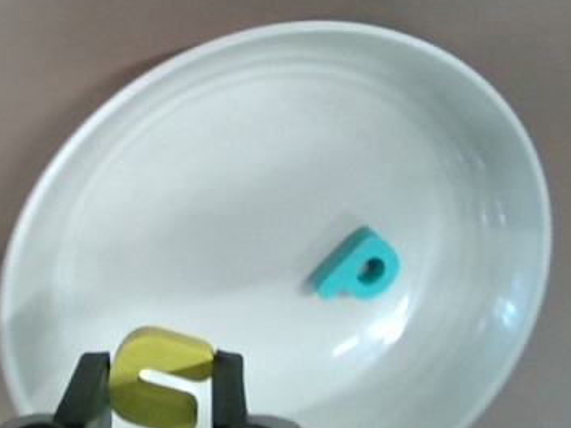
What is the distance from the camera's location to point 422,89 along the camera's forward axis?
0.215 meters

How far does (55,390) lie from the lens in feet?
0.713

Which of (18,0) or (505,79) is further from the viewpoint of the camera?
(505,79)

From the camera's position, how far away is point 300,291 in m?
0.246

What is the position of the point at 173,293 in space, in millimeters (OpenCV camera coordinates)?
(-41, 29, 229)

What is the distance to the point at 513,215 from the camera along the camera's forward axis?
24.4 centimetres

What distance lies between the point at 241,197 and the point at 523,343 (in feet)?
0.414

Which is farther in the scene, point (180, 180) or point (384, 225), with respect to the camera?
point (384, 225)

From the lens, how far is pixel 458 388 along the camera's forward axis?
0.272m

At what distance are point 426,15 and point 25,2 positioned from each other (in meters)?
0.135

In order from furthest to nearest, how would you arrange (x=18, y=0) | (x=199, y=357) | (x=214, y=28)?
(x=214, y=28) > (x=18, y=0) > (x=199, y=357)

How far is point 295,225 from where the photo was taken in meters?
0.234

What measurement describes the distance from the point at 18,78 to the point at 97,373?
9.9 cm

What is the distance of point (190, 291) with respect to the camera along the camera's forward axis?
23.1 cm

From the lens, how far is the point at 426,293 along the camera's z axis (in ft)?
0.866

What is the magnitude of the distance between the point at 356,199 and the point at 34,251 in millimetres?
116

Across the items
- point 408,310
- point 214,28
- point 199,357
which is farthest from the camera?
point 408,310

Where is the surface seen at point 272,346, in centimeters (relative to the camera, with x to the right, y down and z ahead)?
(-0.6, 5.2, 25.3)

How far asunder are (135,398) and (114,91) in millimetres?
99

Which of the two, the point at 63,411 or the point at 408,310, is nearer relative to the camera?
the point at 63,411

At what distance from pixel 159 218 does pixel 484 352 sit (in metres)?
0.144

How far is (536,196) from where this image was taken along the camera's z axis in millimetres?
236

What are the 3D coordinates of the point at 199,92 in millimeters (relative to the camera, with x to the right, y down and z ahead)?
(-28, -39, 199)
